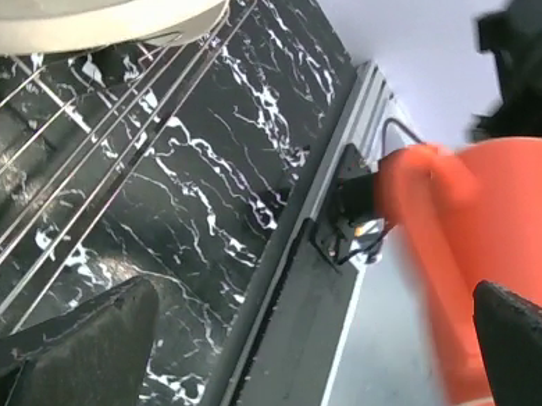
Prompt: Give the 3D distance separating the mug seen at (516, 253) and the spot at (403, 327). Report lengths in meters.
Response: 0.661 meters

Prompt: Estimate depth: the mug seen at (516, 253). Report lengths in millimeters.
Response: 185 millimeters

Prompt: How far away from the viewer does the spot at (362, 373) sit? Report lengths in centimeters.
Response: 69.8 centimeters

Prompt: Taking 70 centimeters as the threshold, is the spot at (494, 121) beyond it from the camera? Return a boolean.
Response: False

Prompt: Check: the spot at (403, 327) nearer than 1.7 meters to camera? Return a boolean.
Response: True

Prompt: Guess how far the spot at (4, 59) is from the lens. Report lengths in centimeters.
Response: 43.0 centimeters

